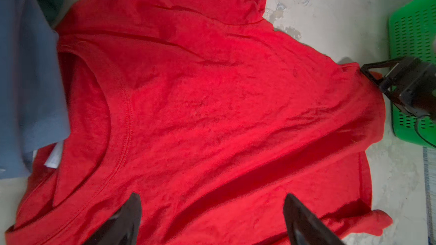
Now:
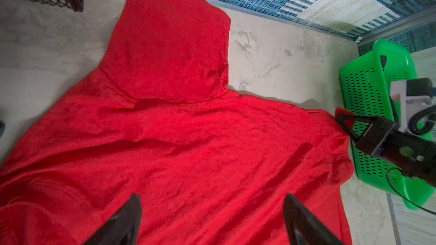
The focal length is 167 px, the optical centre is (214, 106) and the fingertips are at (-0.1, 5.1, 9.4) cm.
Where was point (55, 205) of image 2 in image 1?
[97, 68]
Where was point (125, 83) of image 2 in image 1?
out of view
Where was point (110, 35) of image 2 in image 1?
out of view
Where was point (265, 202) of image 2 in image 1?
[284, 142]
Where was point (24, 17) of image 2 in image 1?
out of view
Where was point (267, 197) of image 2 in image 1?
[287, 139]
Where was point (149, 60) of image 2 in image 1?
out of view
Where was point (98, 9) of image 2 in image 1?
out of view
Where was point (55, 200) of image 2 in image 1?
[98, 65]
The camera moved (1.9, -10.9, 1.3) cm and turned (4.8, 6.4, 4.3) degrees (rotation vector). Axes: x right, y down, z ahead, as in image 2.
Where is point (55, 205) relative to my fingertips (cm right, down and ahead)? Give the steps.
Match in image 1: (97, 68)
Lens distortion: small
With the camera's turn undone = (97, 68) rotated by (-4.8, -6.4, -4.3) degrees = (66, 90)
Shift in y = 90 − 205 = -115 px
Pixels from centre = 90 − 106 = -16 px
Depth = (focal length × move down − pixels from centre × move ahead) ÷ shift = (167 × (-10.9) − (-16) × 1.3) ÷ (-115) = (-1820.3 − (-20.8)) ÷ (-115) = -1799.5 ÷ (-115) = 15.6 cm
Right of the camera ≈ -14.8 cm
Down from the camera ≈ 8.7 cm
From the fingertips = (right, down, depth) − fingertips = (-14.8, 8.7, 15.6) − (-0.1, 5.1, 9.4) = (-14.7, 3.6, 6.2) cm
Would the fingertips close on that exact spot? no
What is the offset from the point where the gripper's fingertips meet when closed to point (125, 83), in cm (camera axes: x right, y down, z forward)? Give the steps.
Match in image 1: out of view, so can't triangulate
Depth ≈ 21.9 cm
Right of the camera ≈ -11.6 cm
Down from the camera ≈ -2.8 cm
From the fingertips = (right, down, depth) − fingertips = (-11.6, -2.8, 21.9) − (-0.1, 5.1, 9.4) = (-11.5, -7.9, 12.5) cm
Would the fingertips close on that exact spot? no
